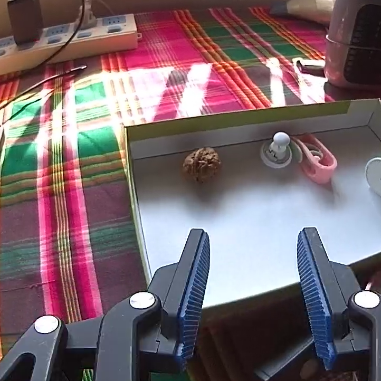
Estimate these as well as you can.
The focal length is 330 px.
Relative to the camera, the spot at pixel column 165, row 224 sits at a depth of 226 mm.
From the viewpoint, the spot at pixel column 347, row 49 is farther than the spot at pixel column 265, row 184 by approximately 47 mm.
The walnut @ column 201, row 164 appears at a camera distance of 232 mm.
